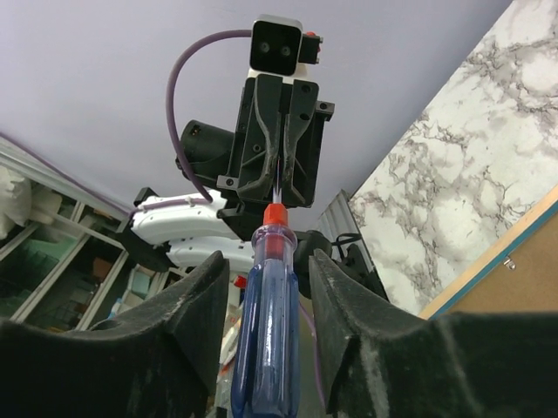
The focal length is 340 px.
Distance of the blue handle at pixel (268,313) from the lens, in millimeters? 116 millimeters
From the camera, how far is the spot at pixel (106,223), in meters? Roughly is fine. 2.65 meters
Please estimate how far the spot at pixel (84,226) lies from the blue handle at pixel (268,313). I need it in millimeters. 2828 millimeters
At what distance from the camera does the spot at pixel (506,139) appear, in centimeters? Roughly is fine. 44 centimeters
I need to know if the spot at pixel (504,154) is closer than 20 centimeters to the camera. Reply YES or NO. NO
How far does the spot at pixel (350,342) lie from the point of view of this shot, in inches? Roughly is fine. 2 inches
